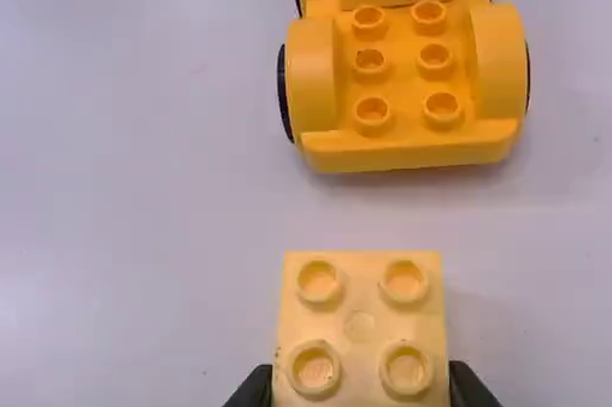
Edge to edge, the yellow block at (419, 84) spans 5.5 centimeters.
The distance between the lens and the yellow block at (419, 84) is 11.6 centimeters.
